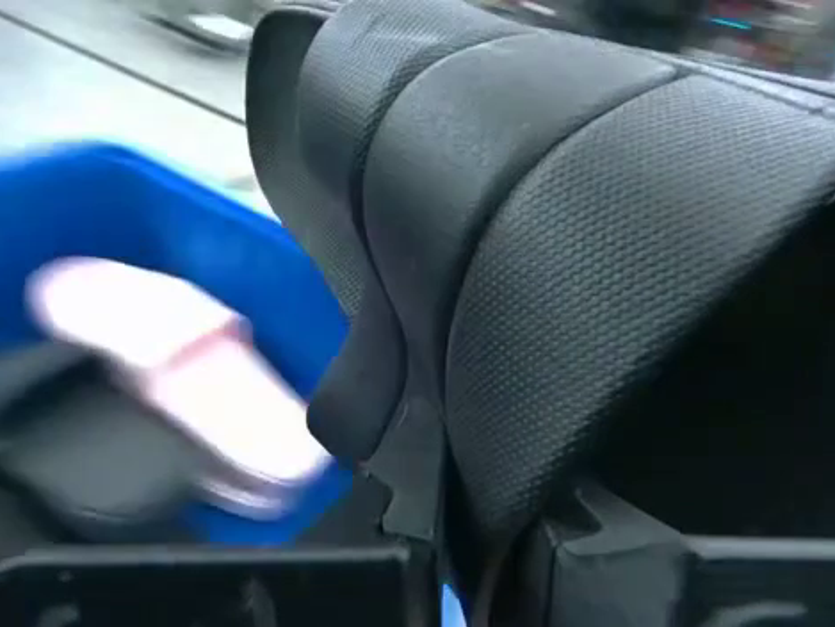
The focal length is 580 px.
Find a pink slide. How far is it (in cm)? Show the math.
Position in the image: (123, 310)
Edge pixels: (149, 403), (239, 317)
Apparent size = sqrt((239 - 149)^2 + (403 - 317)^2) = 124 px
Real size ≈ 10.2 cm
Distance from the camera = focal length * real size / apparent size = 580 * 10.2 / 124 = 47.7 cm
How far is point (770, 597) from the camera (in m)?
0.04
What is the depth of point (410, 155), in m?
0.10
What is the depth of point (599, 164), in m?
0.08
